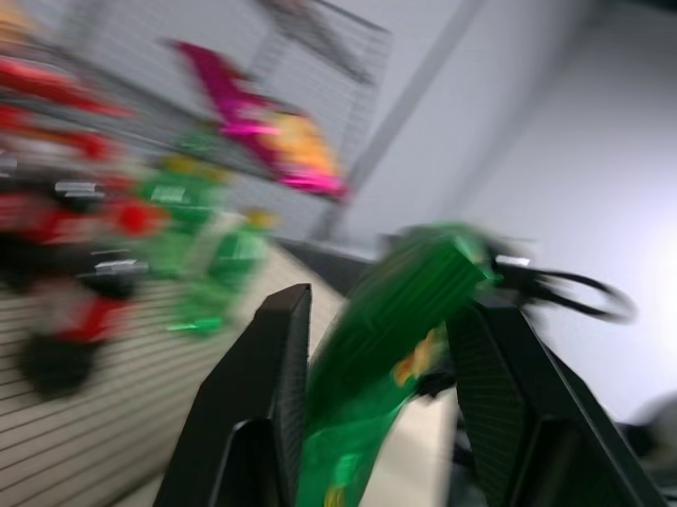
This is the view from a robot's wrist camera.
<question>how far away is the spot at x=377, y=318 from the bag @ x=390, y=327
(Unit: centimetres) Leave out the unit.</question>
<answer>0.4</answer>
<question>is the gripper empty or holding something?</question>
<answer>holding something</answer>
<question>Which one is deeper in the image, the spot at x=438, y=265 or the spot at x=169, y=247?</question>
<answer>spot at x=169, y=247</answer>
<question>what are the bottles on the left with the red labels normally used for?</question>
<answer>they're normally used for holding drinks, like soda.</answer>
<question>I need to know if the spot at x=66, y=198 is closer than 40 cm to the camera.</question>
<answer>Yes</answer>
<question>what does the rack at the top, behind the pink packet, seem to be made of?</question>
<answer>it looks like it's made of metal wire mesh.</answer>
<question>Which of the bag @ x=390, y=327 and the spot at x=111, y=426 is at the front, depth-wise?</question>
<answer>bag @ x=390, y=327</answer>
